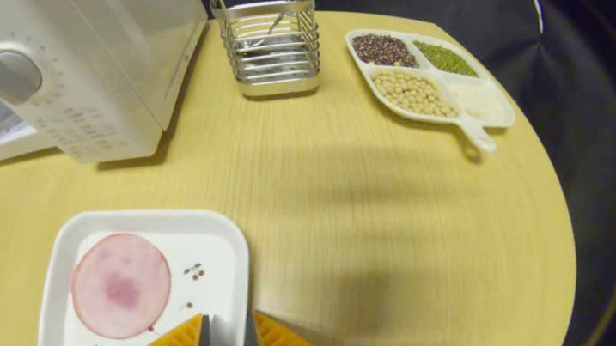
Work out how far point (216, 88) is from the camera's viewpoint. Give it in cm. 24.4 cm.
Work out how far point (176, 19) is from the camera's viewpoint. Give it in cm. 22.4 cm.
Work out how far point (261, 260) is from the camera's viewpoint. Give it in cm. 15.1 cm.
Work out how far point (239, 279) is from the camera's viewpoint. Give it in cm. 13.7 cm.
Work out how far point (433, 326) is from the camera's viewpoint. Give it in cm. 12.9 cm.
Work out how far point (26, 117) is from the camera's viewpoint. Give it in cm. 10.8 cm.
